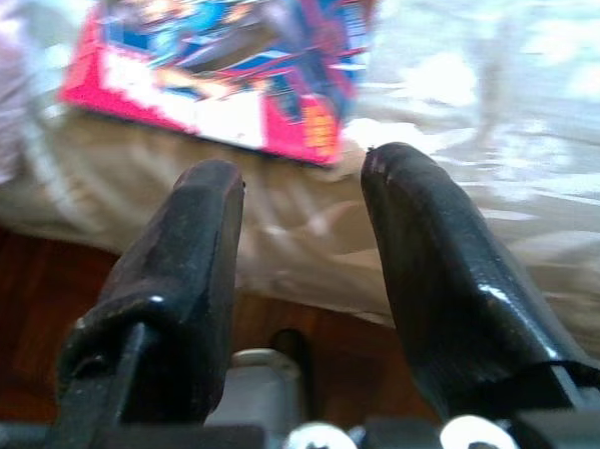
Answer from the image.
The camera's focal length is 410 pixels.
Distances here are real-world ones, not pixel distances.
The direct distance between pixel (297, 274) and pixel (401, 163) works out to 25.6 cm.
From the lens, pixel (81, 77) is about 30.4 cm away.
From pixel (489, 91) to pixel (302, 204) it is 16.2 cm.
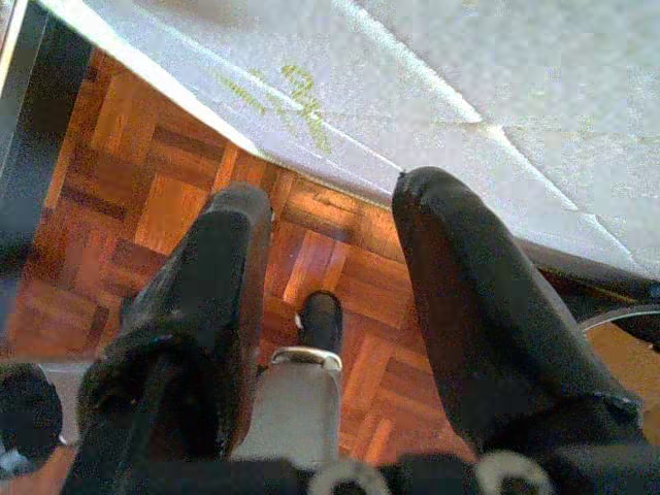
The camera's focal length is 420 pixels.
The direct distance between pixel (434, 146) and pixel (462, 80) works out to 8.1 cm.
From the lens, pixel (118, 166) is about 72.4 cm away.
From pixel (326, 335) to pixel (118, 166) it is 46.4 cm.
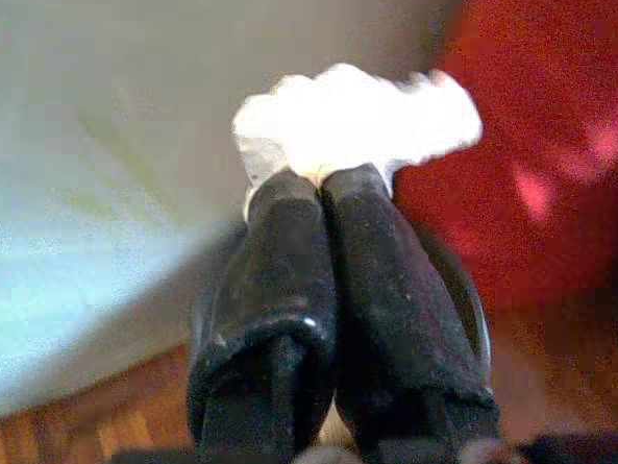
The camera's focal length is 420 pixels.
The direct distance between pixel (138, 179) and pixel (4, 186) works out to 10.5 cm.
From the lens, pixel (607, 351) is about 86.5 cm away.
From pixel (607, 351) to pixel (576, 339) it is 6.4 cm.
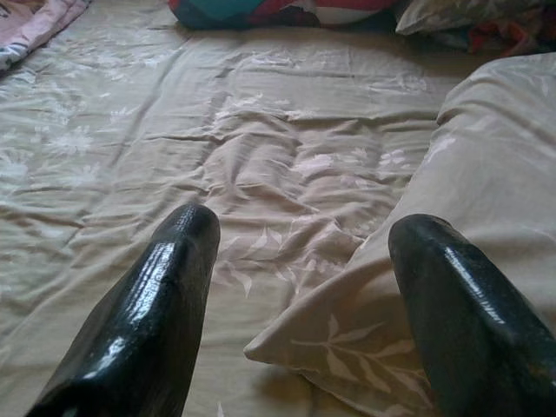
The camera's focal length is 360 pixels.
The direct distance between pixel (227, 354) and pixel (532, 313) works out to 32.8 cm.
From the lens, pixel (244, 218) is about 48.2 cm away.
From pixel (115, 113) to pixel (442, 168) it is 59.4 cm.
